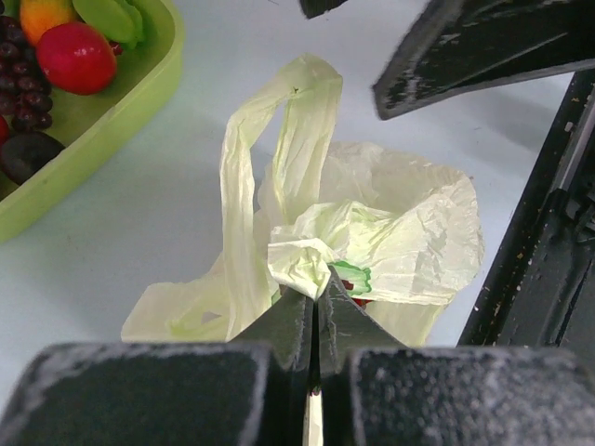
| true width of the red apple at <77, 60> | 72 mm |
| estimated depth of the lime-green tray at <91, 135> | 380 mm |
